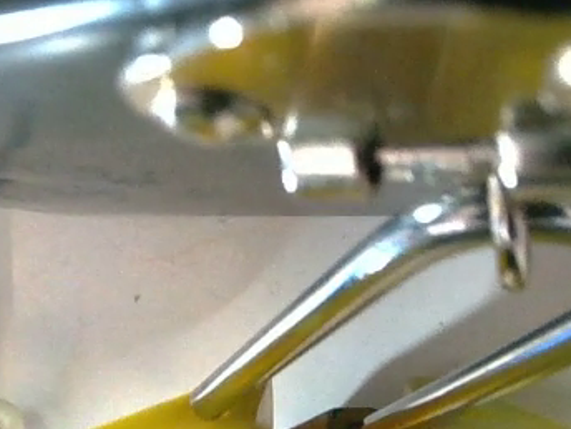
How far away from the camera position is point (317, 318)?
2.58 inches

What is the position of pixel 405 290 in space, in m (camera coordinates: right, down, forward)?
(0.019, 0.012, 0.103)

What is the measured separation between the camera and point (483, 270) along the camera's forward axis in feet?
0.316

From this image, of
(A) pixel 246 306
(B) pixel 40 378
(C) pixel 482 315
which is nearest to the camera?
(C) pixel 482 315

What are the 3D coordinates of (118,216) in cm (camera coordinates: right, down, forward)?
(-3.3, 0.0, 13.3)

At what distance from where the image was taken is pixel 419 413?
0.075m

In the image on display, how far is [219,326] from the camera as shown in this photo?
0.393ft

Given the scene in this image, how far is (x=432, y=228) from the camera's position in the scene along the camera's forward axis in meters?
0.054

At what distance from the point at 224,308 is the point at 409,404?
0.165 feet

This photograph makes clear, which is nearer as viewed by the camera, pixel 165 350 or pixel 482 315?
pixel 482 315

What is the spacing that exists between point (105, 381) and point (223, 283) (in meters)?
0.033

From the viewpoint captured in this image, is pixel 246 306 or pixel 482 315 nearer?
pixel 482 315

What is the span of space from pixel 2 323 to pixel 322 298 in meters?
0.108

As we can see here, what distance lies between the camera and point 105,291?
5.27 inches

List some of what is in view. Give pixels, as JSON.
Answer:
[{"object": "clasp", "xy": [435, 87]}]

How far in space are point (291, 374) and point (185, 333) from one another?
0.023m

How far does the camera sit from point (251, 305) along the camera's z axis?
117 mm

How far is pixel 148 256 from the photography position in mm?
129
